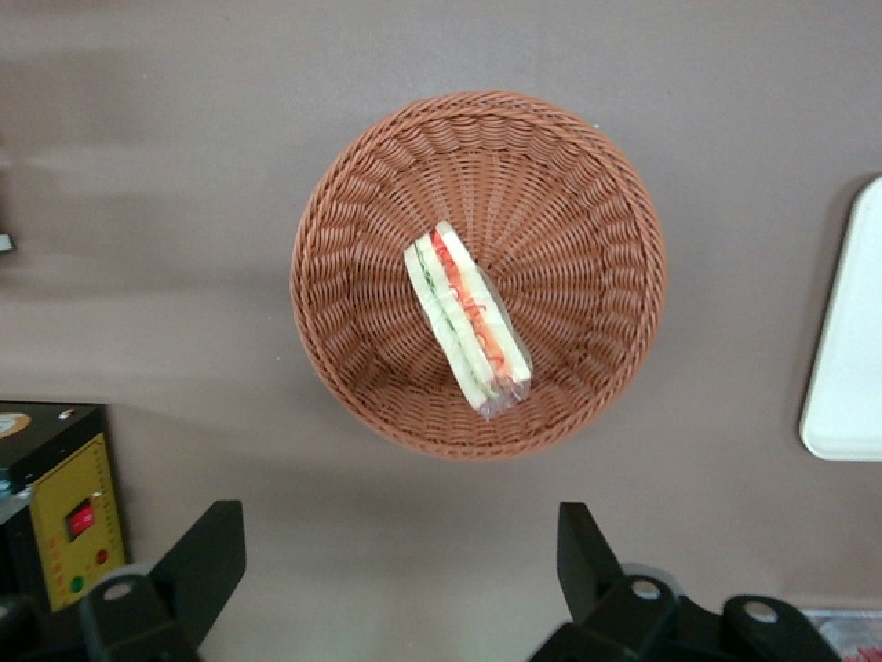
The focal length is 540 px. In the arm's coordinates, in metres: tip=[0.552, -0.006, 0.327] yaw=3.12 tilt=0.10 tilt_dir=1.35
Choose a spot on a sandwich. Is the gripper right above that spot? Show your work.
Sandwich: pixel (465, 333)
Spot straight below the gripper: (432, 323)
Gap right in the picture ≈ 0.024 m
Gap up in the picture ≈ -0.003 m
Picture right, in the arm's axes = (cos(yaw), sin(yaw)) = (cos(3.12), sin(3.12)) = (-1.000, 0.022)
Picture up, in the arm's axes = (-sin(yaw), cos(yaw)) = (-0.022, -1.000)
Move = gap right · picture right + gap up · picture up = 0.024 · (-1.000, 0.022) + (-0.003) · (-0.022, -1.000) = (-0.024, 0.004) m
Goal = tip + move = (0.552, -0.006) + (-0.024, 0.004) = (0.528, -0.002) m
Distance to move = √((-0.024)² + 0.004²) = 0.024 m
Lined up (within 0.02 m)? 0.024 ≥ 0.02, so no
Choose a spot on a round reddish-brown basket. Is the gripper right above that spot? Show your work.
Round reddish-brown basket: pixel (579, 207)
Spot straight below the gripper: (432, 323)
Gap right in the picture ≈ 0.121 m
Gap up in the picture ≈ 0.081 m
Picture right, in the arm's axes = (cos(yaw), sin(yaw)) = (cos(3.12), sin(3.12)) = (-1.000, 0.022)
Picture up, in the arm's axes = (-sin(yaw), cos(yaw)) = (-0.022, -1.000)
Move = gap right · picture right + gap up · picture up = 0.121 · (-1.000, 0.022) + 0.081 · (-0.022, -1.000) = (-0.123, -0.078) m
Goal = tip + move = (0.552, -0.006) + (-0.123, -0.078) = (0.429, -0.084) m
Distance to move = √((-0.123)² + (-0.078)²) = 0.146 m
Lined up (within 0.02 m)? 0.146 ≥ 0.02, so no
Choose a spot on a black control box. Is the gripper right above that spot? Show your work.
Black control box: pixel (62, 504)
Spot straight below the gripper: (432, 323)
Gap right in the picture ≈ -0.315 m
Gap up in the picture ≈ -0.156 m
Picture right, in the arm's axes = (cos(yaw), sin(yaw)) = (cos(3.12), sin(3.12)) = (-1.000, 0.022)
Picture up, in the arm's axes = (-sin(yaw), cos(yaw)) = (-0.022, -1.000)
Move = gap right · picture right + gap up · picture up = -0.315 · (-1.000, 0.022) + (-0.156) · (-0.022, -1.000) = (0.318, 0.149) m
Goal = tip + move = (0.552, -0.006) + (0.318, 0.149) = (0.870, 0.143) m
Distance to move = √(0.318² + 0.149²) = 0.351 m
Lined up (within 0.02 m)? 0.351 ≥ 0.02, so no
